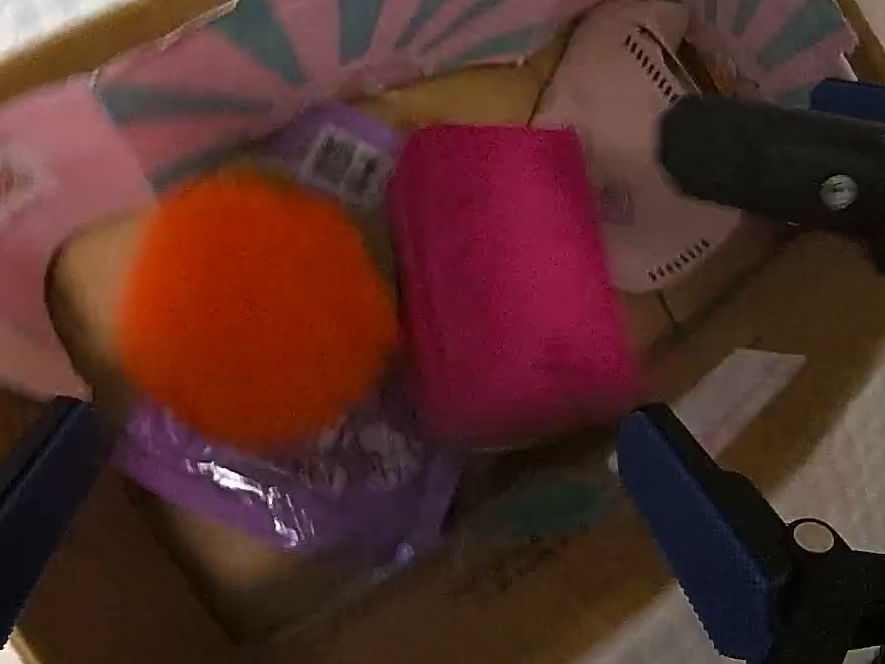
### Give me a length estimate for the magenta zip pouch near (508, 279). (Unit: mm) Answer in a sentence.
Lengthwise, the magenta zip pouch near (508, 279) comes in at around 92 millimeters.

